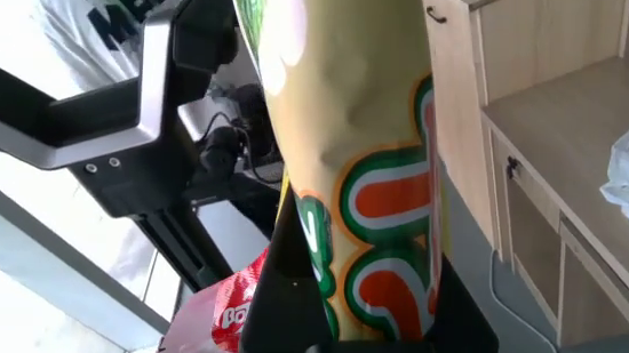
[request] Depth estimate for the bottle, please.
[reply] not in the image
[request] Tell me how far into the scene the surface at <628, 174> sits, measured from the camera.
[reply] ~560 mm
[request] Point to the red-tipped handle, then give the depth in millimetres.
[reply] no red-tipped handle visible
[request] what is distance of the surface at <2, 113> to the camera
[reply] ~231 mm
